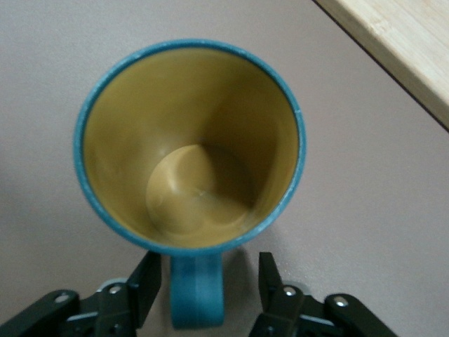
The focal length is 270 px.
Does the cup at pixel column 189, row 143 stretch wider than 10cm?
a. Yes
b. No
b.
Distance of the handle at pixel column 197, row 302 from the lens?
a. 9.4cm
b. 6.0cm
a.
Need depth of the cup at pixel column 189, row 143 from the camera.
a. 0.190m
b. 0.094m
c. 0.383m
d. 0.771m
a.
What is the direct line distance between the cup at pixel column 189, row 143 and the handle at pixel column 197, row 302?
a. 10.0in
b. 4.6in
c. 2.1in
b.
